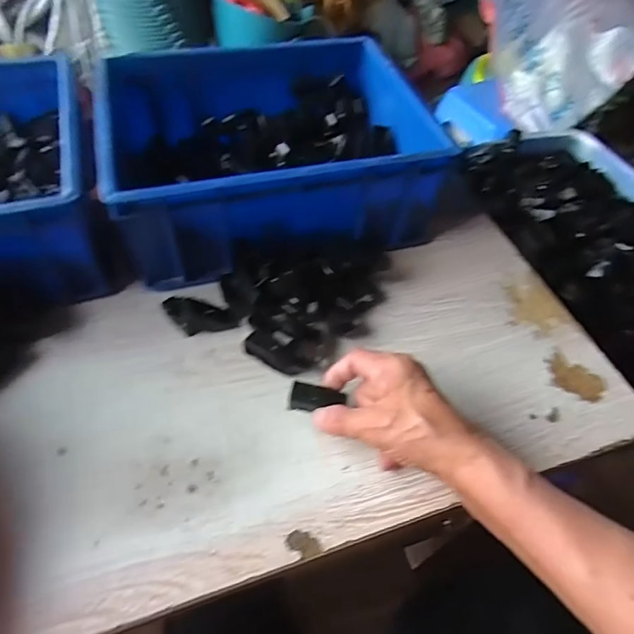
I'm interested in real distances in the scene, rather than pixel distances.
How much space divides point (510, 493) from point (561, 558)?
0.145 ft

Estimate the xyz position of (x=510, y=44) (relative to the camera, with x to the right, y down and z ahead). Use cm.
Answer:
(56.9, -80.2, 137.3)

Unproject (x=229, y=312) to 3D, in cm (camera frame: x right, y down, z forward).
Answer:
(-8.7, -0.5, 46.7)

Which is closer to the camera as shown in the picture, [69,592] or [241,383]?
[69,592]

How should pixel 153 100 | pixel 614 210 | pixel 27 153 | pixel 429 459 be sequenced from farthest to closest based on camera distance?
pixel 614 210
pixel 153 100
pixel 27 153
pixel 429 459

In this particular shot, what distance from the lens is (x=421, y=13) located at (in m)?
2.168

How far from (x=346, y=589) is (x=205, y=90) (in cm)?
95.8

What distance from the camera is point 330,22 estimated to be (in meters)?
1.777

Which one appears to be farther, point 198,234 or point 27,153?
point 27,153

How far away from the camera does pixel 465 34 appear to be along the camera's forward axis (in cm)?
221.9

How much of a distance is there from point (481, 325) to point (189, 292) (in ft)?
1.004

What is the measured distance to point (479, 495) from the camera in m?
0.317

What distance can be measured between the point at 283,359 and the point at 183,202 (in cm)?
16.7

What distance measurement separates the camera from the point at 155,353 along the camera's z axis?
1.485 ft

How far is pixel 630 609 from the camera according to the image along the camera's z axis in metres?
0.259

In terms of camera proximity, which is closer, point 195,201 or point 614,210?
point 195,201

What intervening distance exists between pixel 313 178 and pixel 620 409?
356 millimetres

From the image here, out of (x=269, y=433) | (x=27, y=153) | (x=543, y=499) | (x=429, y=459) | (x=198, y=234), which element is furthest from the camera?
(x=27, y=153)

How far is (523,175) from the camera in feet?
2.566

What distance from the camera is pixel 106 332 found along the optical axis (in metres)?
0.462

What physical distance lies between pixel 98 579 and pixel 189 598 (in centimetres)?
6.6

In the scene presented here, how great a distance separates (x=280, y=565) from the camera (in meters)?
0.341

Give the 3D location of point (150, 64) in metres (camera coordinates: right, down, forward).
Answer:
(-0.198, -0.300, 0.554)
